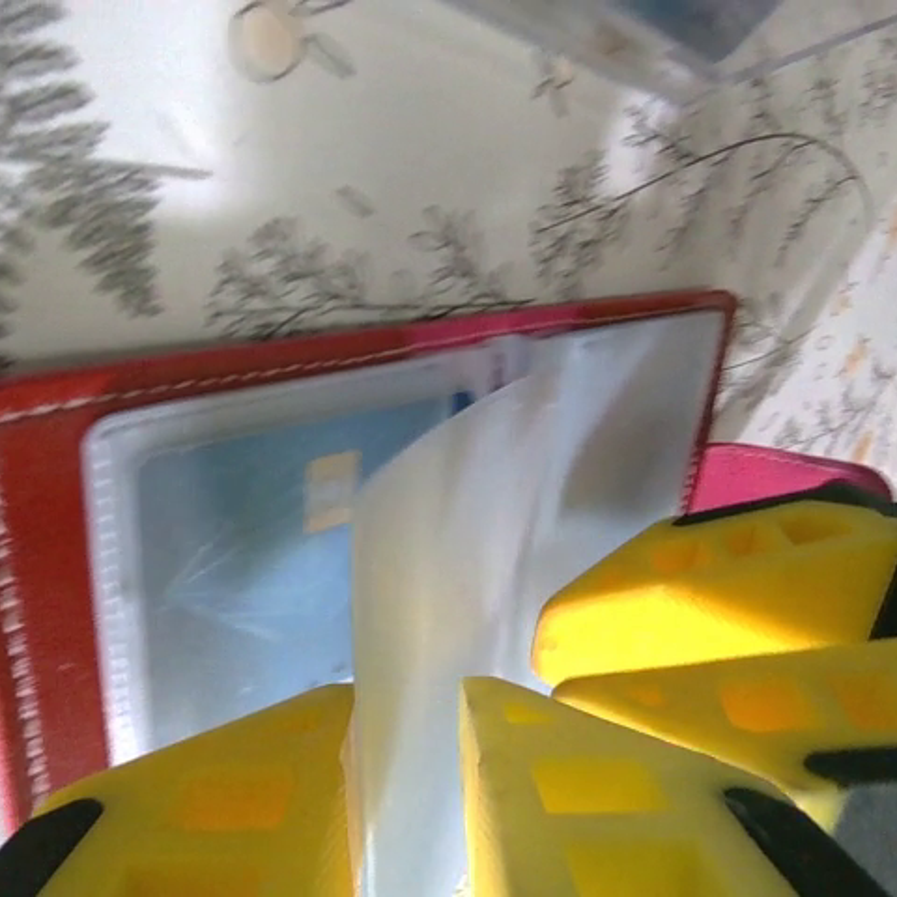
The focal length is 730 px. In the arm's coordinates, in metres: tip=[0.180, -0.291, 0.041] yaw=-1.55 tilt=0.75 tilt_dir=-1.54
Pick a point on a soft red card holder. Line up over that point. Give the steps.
Soft red card holder: at (15, 430)
Where the gripper would land: (302, 628)
Offset right in the image ≈ -0.031 m
Offset up in the image ≈ 0.043 m
Image right, in the arm's axes = (cos(yaw), sin(yaw)) = (cos(-1.55), sin(-1.55)) = (0.021, -1.000)
Image up, in the arm's axes = (-sin(yaw), cos(yaw)) = (1.000, 0.021)
Move = offset right · image right + offset up · image up = -0.031 · (0.021, -1.000) + 0.043 · (1.000, 0.021) = (0.042, 0.032) m
Target = tip + move = (0.180, -0.291) + (0.042, 0.032) = (0.222, -0.259) m
Distance to move = √(0.042² + 0.032²) = 0.053 m
Lined up before moving (within 0.02 m)? 0.053 ≥ 0.02, so no
